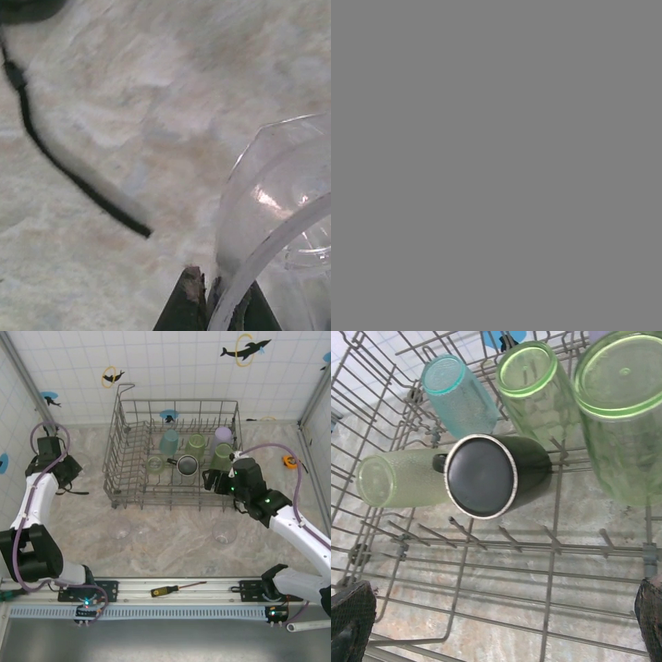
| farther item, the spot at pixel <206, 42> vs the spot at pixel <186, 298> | The spot at pixel <206, 42>. |
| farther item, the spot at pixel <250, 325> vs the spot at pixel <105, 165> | The spot at pixel <105, 165>. |
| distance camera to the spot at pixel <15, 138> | 9.7 in. |
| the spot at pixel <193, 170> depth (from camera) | 10.4 in. |
